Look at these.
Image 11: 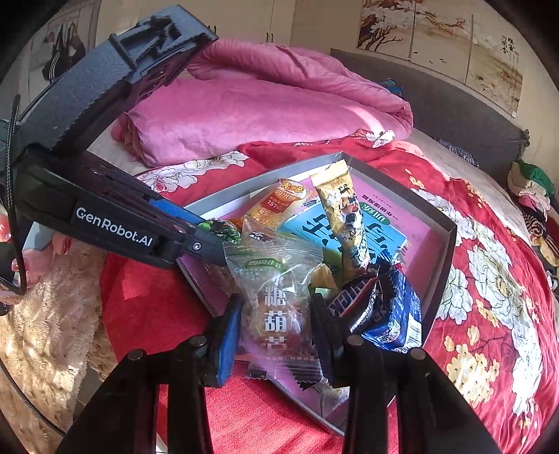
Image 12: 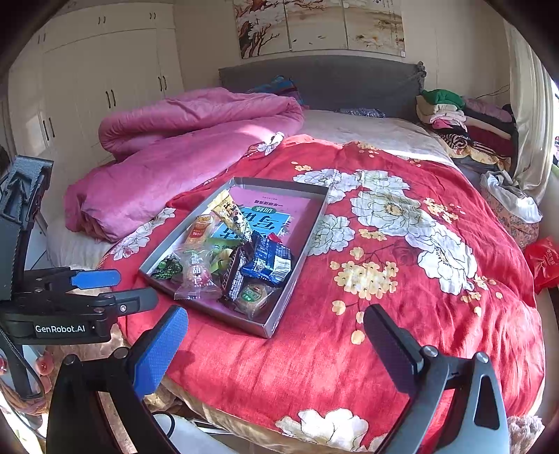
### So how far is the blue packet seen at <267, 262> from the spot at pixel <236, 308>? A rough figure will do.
Measured in 3D, the distance from the blue packet seen at <267, 262> to the spot at pixel <236, 308> is 3 inches.

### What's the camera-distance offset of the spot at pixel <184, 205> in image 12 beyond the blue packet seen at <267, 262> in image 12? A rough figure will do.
The front-to-back separation from the blue packet seen at <267, 262> in image 12 back to the spot at pixel <184, 205> in image 12 is 8 inches.

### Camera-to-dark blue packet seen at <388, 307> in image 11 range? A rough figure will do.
The camera's distance to the dark blue packet seen at <388, 307> in image 11 comes out to 4 inches.

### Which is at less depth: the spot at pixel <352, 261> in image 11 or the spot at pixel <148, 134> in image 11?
Of the spot at pixel <352, 261> in image 11 and the spot at pixel <148, 134> in image 11, the shallower in depth is the spot at pixel <352, 261> in image 11.

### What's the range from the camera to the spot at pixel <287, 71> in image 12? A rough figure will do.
The spot at pixel <287, 71> in image 12 sits 64 inches from the camera.

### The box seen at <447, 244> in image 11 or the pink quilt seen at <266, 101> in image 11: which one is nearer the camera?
Of the box seen at <447, 244> in image 11 and the pink quilt seen at <266, 101> in image 11, nearest the camera position is the box.

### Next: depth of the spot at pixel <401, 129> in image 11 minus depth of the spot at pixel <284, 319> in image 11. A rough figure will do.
The front-to-back separation from the spot at pixel <284, 319> in image 11 back to the spot at pixel <401, 129> in image 11 is 23 inches.

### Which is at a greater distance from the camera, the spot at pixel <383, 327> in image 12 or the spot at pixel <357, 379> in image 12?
Of the spot at pixel <383, 327> in image 12 and the spot at pixel <357, 379> in image 12, the more remote from the camera is the spot at pixel <357, 379> in image 12.

